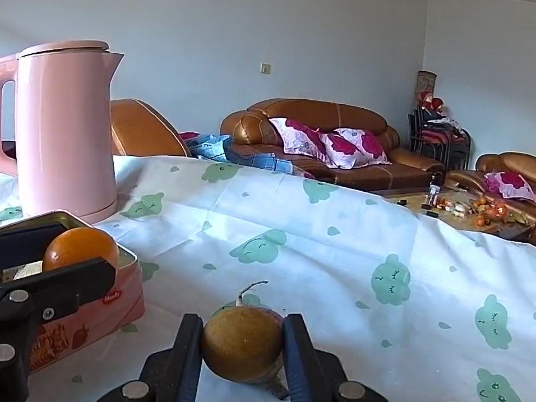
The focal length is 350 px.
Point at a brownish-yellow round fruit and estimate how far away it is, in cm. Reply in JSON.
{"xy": [240, 341], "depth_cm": 10.6}
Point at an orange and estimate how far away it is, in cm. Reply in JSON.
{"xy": [84, 242], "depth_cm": 14.4}
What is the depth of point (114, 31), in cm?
205.3
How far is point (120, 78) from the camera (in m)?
2.223
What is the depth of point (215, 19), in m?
2.380
